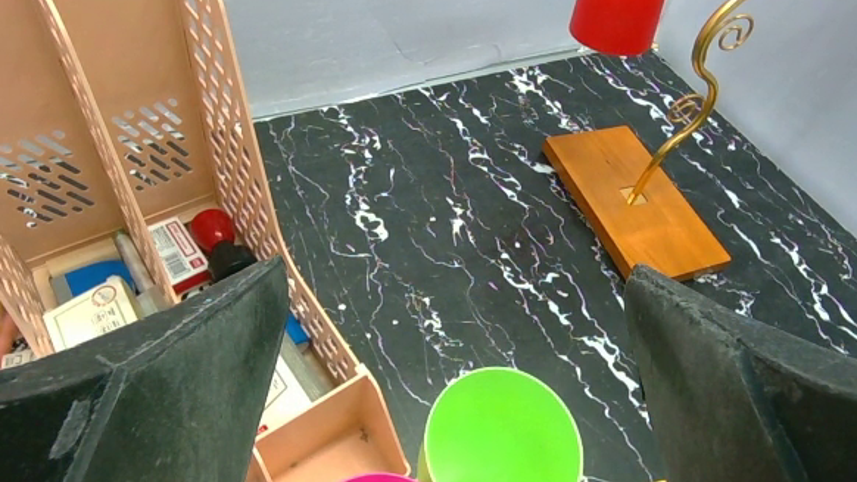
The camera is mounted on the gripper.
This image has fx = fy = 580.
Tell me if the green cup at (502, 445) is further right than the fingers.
Yes

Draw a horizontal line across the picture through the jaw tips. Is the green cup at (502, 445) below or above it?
The green cup at (502, 445) appears below the jaw tips in the picture.

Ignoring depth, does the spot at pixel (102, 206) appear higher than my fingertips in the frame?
Yes.

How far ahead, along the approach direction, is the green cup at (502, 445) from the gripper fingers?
That'd be 21 millimeters.

